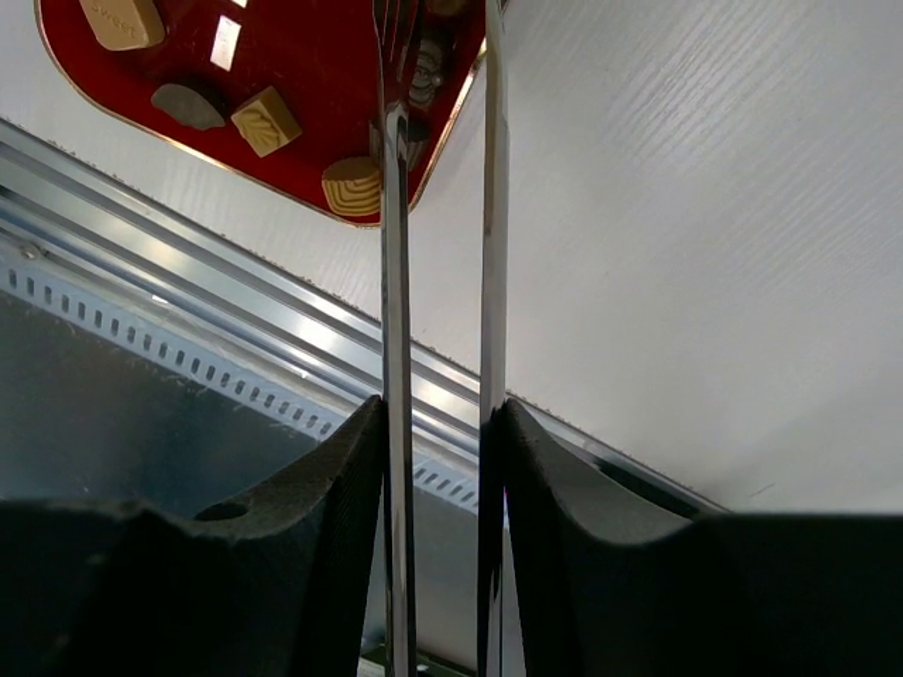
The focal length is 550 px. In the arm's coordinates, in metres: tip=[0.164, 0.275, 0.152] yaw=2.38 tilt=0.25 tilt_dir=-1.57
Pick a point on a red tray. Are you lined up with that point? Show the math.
Red tray: pixel (308, 48)
Spot straight below the gripper: (500, 187)
Offset right in the image ≈ -0.082 m
Offset up in the image ≈ 0.056 m
Image right, in the arm's axes = (cos(yaw), sin(yaw)) = (cos(2.38), sin(2.38)) = (-0.724, 0.690)
Image up, in the arm's axes = (-sin(yaw), cos(yaw)) = (-0.690, -0.724)
Move = offset right · image right + offset up · image up = -0.082 · (-0.724, 0.690) + 0.056 · (-0.690, -0.724) = (0.021, -0.097) m
New position = tip + move = (0.164, 0.275) + (0.021, -0.097) = (0.185, 0.178) m
Length of the move = √(0.021² + (-0.097)²) = 0.099 m
Lined up (within 0.02 m)? 0.099 ≥ 0.02, so no
